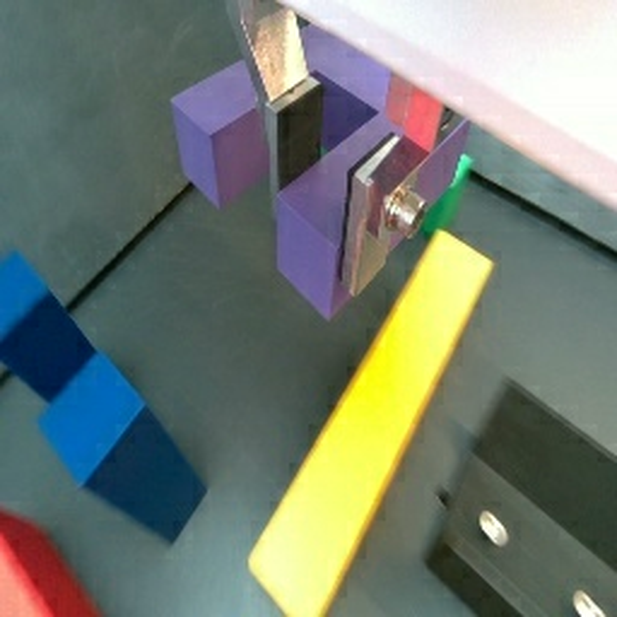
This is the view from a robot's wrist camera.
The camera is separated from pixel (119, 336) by 10.9 inches.
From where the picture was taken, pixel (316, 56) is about 8.5 inches away.
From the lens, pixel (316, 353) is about 10.5 inches away.
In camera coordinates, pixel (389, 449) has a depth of 7.8 inches.
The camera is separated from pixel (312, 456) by 7.8 inches.
